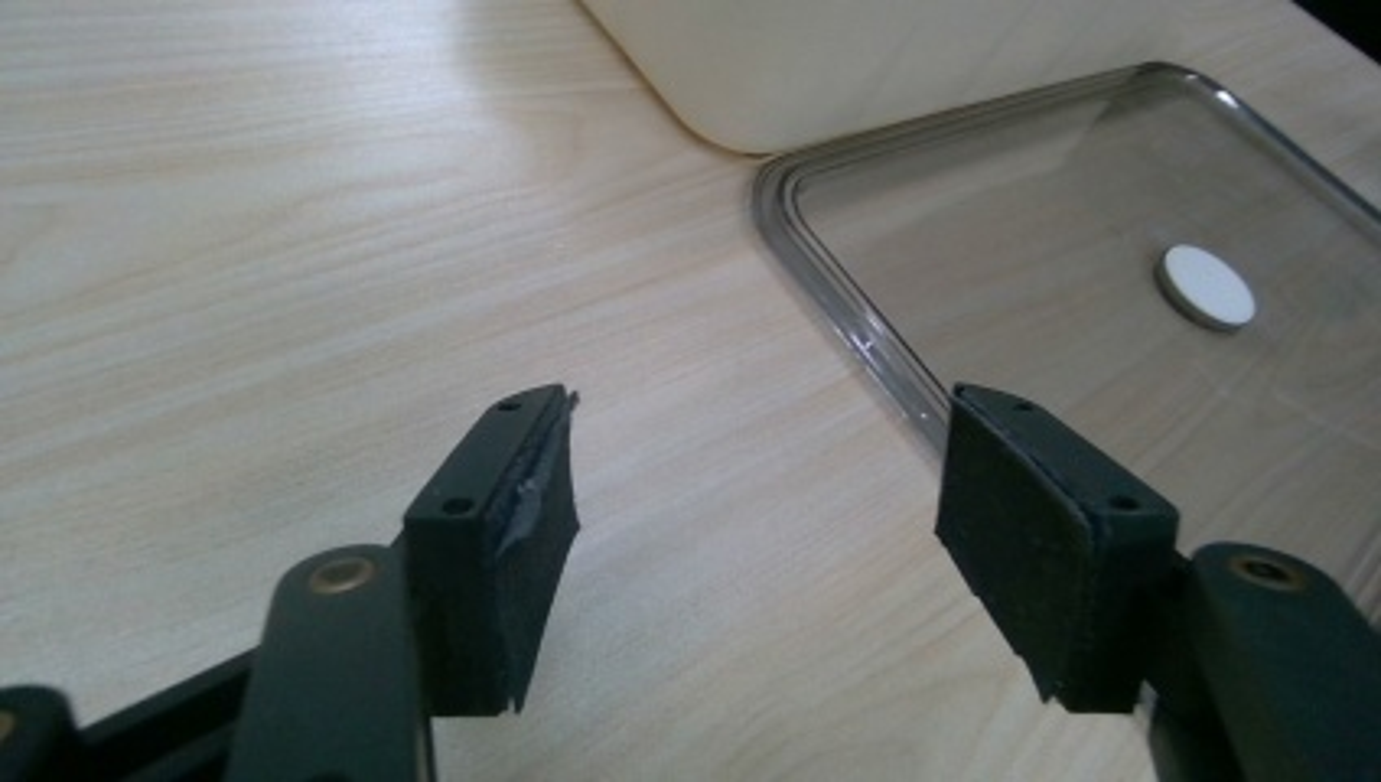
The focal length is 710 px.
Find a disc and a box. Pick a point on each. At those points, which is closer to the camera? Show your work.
Disc: at (1210, 291), depth ≈ 24.7 cm
Box: at (848, 66), depth ≈ 20.1 cm
Comparison: 20.1 < 24.7
Closer: box
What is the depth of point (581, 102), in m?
0.21
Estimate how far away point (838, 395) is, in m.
0.18
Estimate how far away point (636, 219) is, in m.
0.20
